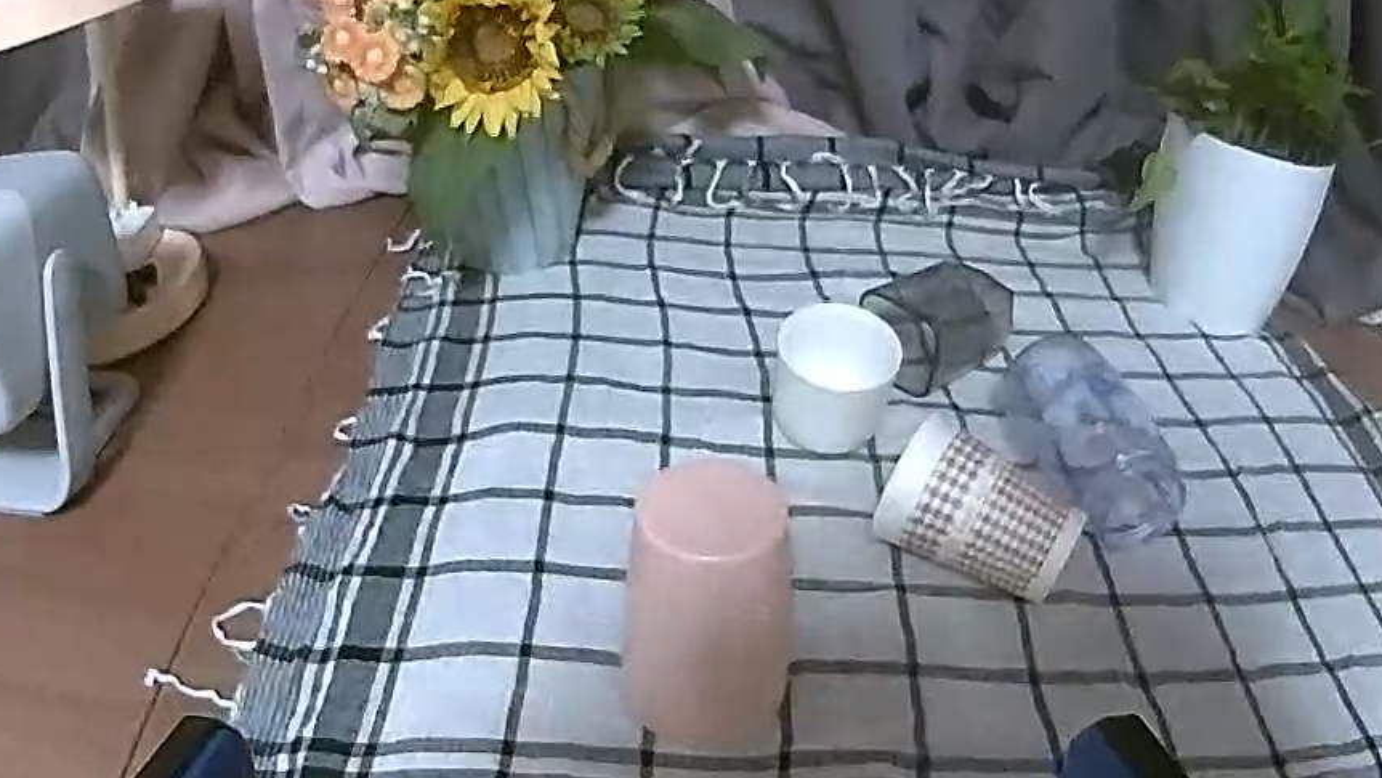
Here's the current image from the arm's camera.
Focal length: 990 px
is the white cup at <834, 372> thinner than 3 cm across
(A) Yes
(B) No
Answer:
B
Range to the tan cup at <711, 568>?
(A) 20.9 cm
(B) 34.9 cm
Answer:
B
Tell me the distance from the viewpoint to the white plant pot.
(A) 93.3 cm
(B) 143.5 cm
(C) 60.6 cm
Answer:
C
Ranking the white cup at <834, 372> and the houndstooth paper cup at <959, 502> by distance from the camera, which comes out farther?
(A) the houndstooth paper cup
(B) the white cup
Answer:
B
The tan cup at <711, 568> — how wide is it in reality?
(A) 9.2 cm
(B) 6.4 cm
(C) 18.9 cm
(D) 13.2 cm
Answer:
B
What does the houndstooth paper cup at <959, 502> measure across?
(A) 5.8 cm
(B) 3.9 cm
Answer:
A
